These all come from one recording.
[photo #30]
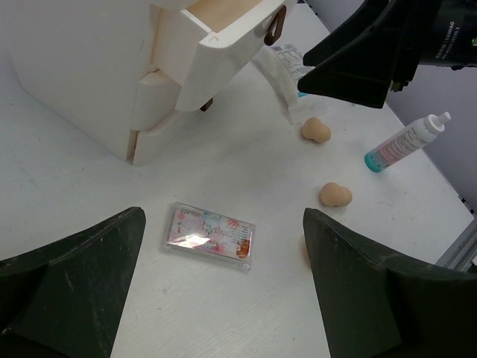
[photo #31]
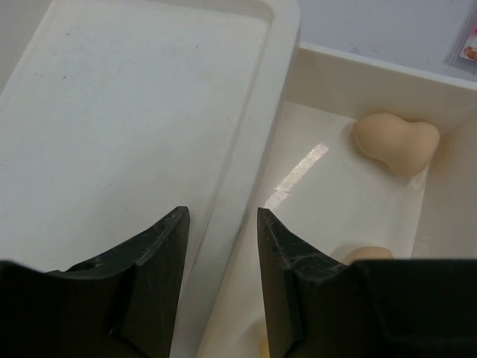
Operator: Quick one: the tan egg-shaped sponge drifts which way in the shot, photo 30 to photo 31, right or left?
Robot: right
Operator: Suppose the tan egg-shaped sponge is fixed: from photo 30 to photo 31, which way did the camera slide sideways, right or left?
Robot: left
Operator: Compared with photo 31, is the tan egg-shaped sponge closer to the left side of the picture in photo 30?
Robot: yes
